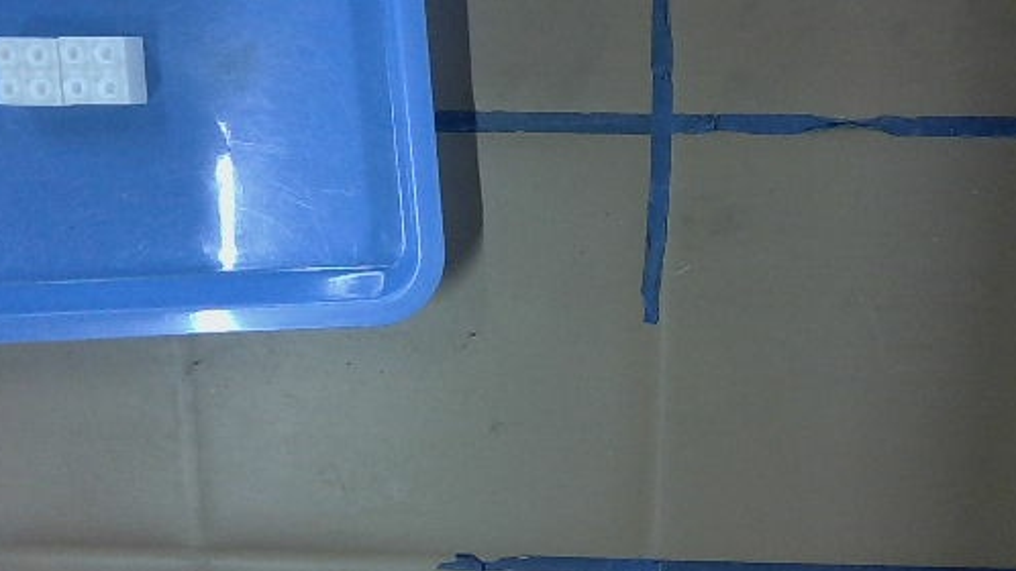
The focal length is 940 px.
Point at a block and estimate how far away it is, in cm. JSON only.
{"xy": [27, 66], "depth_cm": 44.5}
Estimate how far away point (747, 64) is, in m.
0.455
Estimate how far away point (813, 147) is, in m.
0.462
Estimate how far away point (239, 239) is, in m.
0.480
